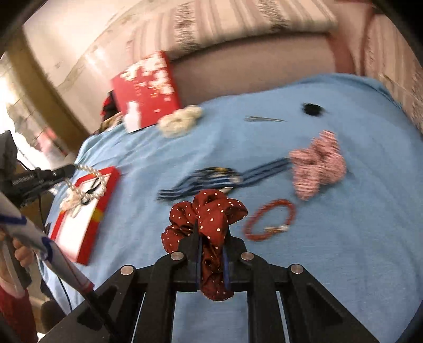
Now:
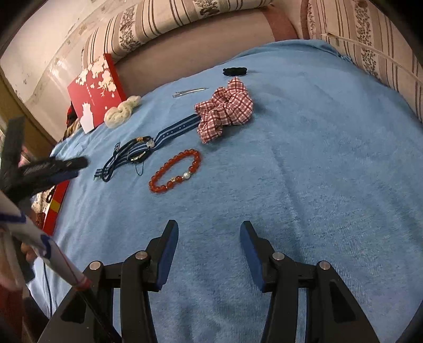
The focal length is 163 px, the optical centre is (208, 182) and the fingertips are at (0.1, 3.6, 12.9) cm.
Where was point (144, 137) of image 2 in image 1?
[226, 169]
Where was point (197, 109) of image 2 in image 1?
[292, 159]
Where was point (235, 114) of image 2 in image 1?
[331, 175]
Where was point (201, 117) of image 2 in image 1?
[292, 165]
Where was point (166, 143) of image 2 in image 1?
[254, 183]
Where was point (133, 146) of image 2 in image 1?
[213, 176]
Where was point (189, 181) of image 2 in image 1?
[287, 233]
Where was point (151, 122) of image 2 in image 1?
[227, 148]
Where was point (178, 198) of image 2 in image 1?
[276, 249]
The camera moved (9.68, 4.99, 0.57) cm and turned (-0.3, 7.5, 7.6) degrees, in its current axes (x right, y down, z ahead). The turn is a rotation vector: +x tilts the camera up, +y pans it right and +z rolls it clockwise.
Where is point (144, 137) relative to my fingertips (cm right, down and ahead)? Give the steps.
Match in image 1: (226, 169)
Lens distortion: too large to triangulate
Depth by eye ≈ 24.4 cm
Right of the camera ≈ -10.5 cm
Down from the camera ≈ -7.2 cm
From the fingertips = (right, down, depth) - fingertips = (-10.5, -7.2, 24.4) - (0.1, 3.6, 12.9) = (-10.6, -10.8, 11.5) cm
Would closing now pinch that exact spot? no
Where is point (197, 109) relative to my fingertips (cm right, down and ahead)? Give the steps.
Match in image 1: (292, 159)
Lens distortion: too large to triangulate
Depth by eye ≈ 20.3 cm
Right of the camera ≈ -1.5 cm
Down from the camera ≈ -9.7 cm
From the fingertips = (right, down, depth) - fingertips = (-1.5, -9.7, 20.3) - (0.1, 3.6, 12.9) = (-1.6, -13.3, 7.4) cm
Would closing now pinch that exact spot? no
